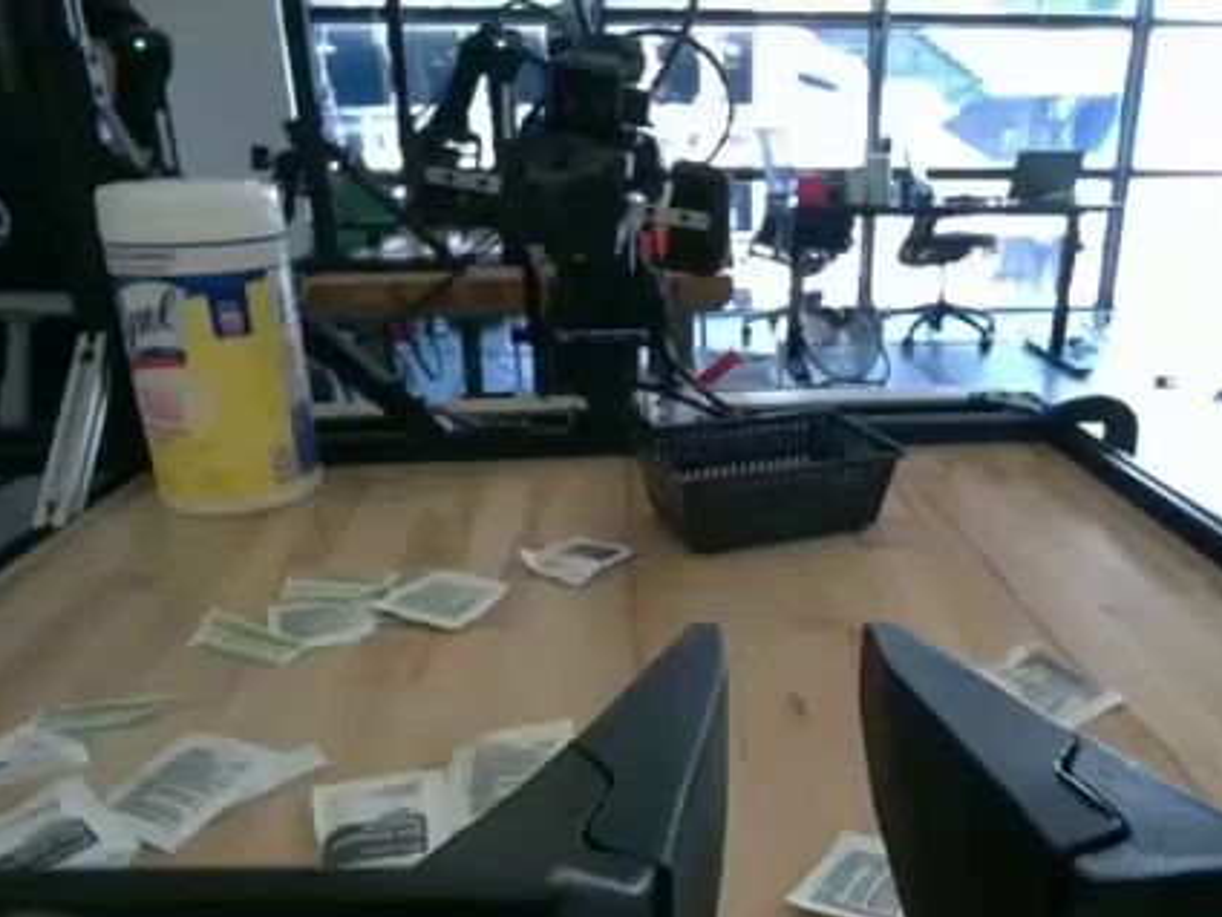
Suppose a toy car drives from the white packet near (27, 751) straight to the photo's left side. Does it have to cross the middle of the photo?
no

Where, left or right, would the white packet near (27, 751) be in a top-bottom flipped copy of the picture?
left

